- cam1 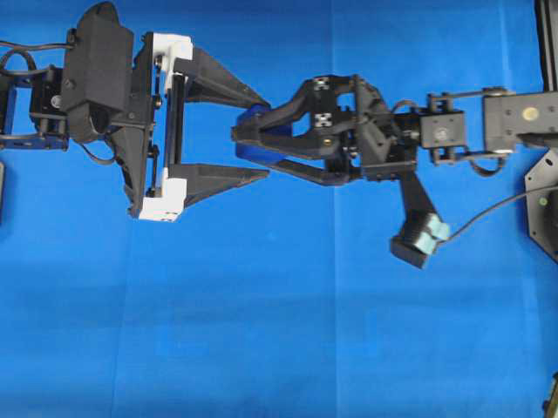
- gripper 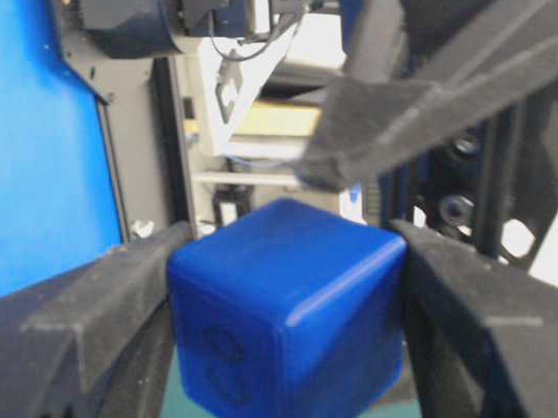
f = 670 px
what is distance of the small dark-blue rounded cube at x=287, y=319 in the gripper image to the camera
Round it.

In camera coordinates, the small dark-blue rounded cube at x=287, y=319 in the gripper image has a depth of 5 in.

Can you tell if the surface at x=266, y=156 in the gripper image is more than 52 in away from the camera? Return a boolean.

true

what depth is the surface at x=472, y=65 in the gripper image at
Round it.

The camera sees the surface at x=472, y=65 in the gripper image at a depth of 6 in.

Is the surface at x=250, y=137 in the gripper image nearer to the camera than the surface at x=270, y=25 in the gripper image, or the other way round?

Out of the surface at x=270, y=25 in the gripper image and the surface at x=250, y=137 in the gripper image, closest to the camera is the surface at x=270, y=25 in the gripper image.

